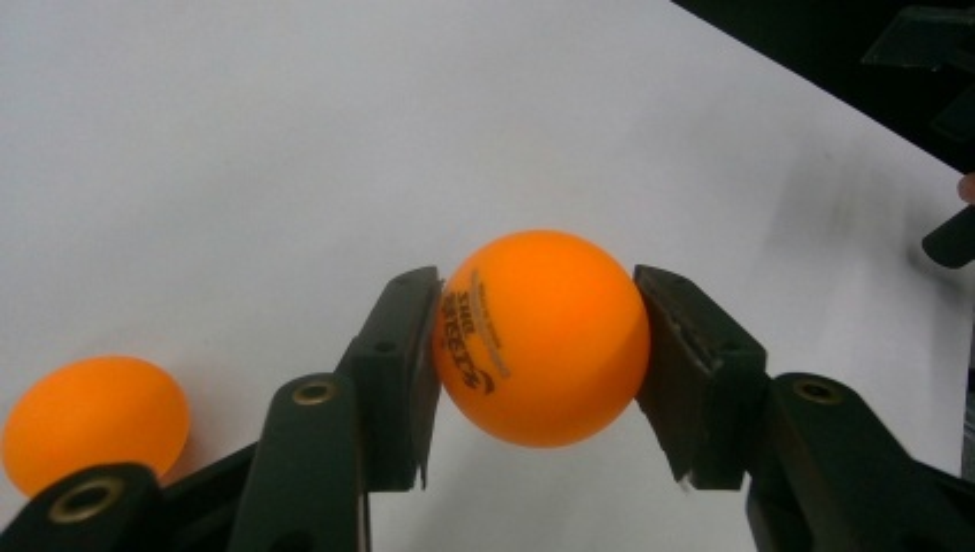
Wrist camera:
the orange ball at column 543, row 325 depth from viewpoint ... 7.1 centimetres
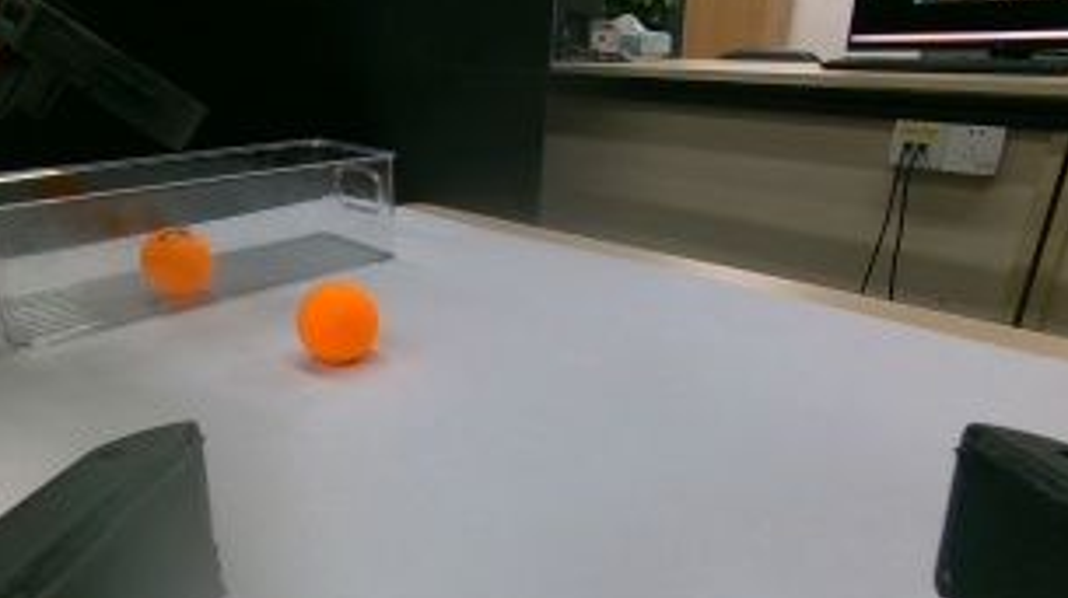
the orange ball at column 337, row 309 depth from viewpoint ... 35.7 centimetres
